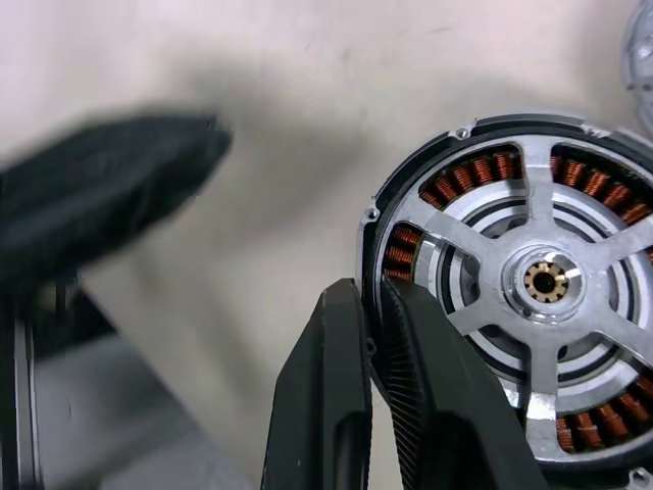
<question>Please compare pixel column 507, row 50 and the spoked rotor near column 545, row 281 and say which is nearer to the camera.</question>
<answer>spoked rotor near column 545, row 281</answer>
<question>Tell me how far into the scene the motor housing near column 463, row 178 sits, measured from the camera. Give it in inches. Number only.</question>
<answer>3.8</answer>
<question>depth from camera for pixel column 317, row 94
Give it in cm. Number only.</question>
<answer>15.4</answer>
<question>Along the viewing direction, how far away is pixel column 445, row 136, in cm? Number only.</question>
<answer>9.6</answer>
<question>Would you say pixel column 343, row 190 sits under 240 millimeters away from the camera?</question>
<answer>Yes</answer>
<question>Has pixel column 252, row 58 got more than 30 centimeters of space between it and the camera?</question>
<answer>No</answer>
